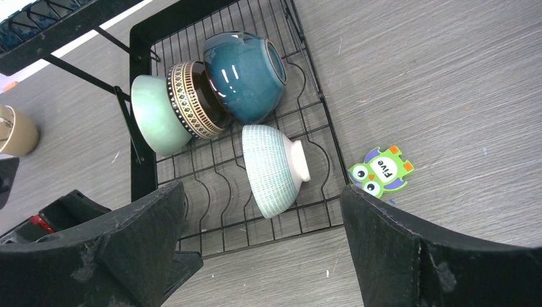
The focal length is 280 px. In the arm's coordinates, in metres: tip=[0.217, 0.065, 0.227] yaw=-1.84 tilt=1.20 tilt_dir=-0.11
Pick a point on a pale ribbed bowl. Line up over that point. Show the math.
Pale ribbed bowl: at (275, 169)
Going straight down, the gripper lands at: (326, 218)
Gap right in the picture ≈ -0.034 m
Gap up in the picture ≈ 0.044 m
Picture right, in the arm's axes = (cos(yaw), sin(yaw)) = (cos(-1.84), sin(-1.84)) = (-0.266, -0.964)
Picture up, in the arm's axes = (-sin(yaw), cos(yaw)) = (0.964, -0.266)
Move = gap right × picture right + gap up × picture up = -0.034 × (-0.266, -0.964) + 0.044 × (0.964, -0.266) = (0.051, 0.021) m
Goal = tip + move = (0.217, 0.065) + (0.051, 0.021) = (0.268, 0.086) m
Distance to move = √(0.051² + 0.021²) = 0.055 m
Lined up before the move (within 0.02 m)? 0.055 ≥ 0.02, so no
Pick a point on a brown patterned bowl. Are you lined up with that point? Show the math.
Brown patterned bowl: at (195, 98)
Going straight down, the gripper lands at: (326, 218)
Gap right in the picture ≈ -0.134 m
Gap up in the picture ≈ 0.140 m
Picture right, in the arm's axes = (cos(yaw), sin(yaw)) = (cos(-1.84), sin(-1.84)) = (-0.266, -0.964)
Picture up, in the arm's axes = (-sin(yaw), cos(yaw)) = (0.964, -0.266)
Move = gap right × picture right + gap up × picture up = -0.134 × (-0.266, -0.964) + 0.140 × (0.964, -0.266) = (0.171, 0.092) m
Goal = tip + move = (0.217, 0.065) + (0.171, 0.092) = (0.388, 0.157) m
Distance to move = √(0.171² + 0.092²) = 0.194 m
Lined up (within 0.02 m)? 0.194 ≥ 0.02, so no
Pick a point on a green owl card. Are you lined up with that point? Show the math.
Green owl card: at (381, 171)
Going straight down, the gripper lands at: (326, 218)
Gap right in the picture ≈ 0.067 m
Gap up in the picture ≈ 0.053 m
Picture right, in the arm's axes = (cos(yaw), sin(yaw)) = (cos(-1.84), sin(-1.84)) = (-0.266, -0.964)
Picture up, in the arm's axes = (-sin(yaw), cos(yaw)) = (0.964, -0.266)
Move = gap right × picture right + gap up × picture up = 0.067 × (-0.266, -0.964) + 0.053 × (0.964, -0.266) = (0.033, -0.079) m
Goal = tip + move = (0.217, 0.065) + (0.033, -0.079) = (0.250, -0.014) m
Distance to move = √(0.033² + (-0.079)²) = 0.086 m
Lined up (within 0.02 m)? 0.086 ≥ 0.02, so no
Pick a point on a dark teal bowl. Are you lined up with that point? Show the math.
Dark teal bowl: at (246, 67)
Going straight down, the gripper lands at: (326, 218)
Gap right in the picture ≈ -0.062 m
Gap up in the picture ≈ 0.160 m
Picture right, in the arm's axes = (cos(yaw), sin(yaw)) = (cos(-1.84), sin(-1.84)) = (-0.266, -0.964)
Picture up, in the arm's axes = (-sin(yaw), cos(yaw)) = (0.964, -0.266)
Move = gap right × picture right + gap up × picture up = -0.062 × (-0.266, -0.964) + 0.160 × (0.964, -0.266) = (0.171, 0.017) m
Goal = tip + move = (0.217, 0.065) + (0.171, 0.017) = (0.388, 0.082) m
Distance to move = √(0.171² + 0.017²) = 0.172 m
Lined up (within 0.02 m)? 0.172 ≥ 0.02, so no
